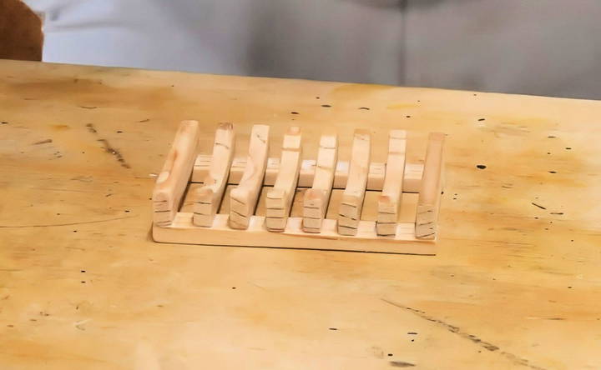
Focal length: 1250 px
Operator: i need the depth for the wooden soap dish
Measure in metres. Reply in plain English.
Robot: The depth is 0.540 m.
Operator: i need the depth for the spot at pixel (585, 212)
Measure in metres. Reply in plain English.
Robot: The depth is 0.528 m.
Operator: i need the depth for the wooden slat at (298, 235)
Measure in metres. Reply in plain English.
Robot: The depth is 0.507 m.
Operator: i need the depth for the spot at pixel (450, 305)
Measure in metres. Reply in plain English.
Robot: The depth is 0.478 m.
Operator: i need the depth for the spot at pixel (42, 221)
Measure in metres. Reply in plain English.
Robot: The depth is 0.522 m.
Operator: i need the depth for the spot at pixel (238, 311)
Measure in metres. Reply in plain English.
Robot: The depth is 0.475 m.
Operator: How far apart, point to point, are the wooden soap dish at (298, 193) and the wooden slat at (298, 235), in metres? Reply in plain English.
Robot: It comes to 0.037 m.
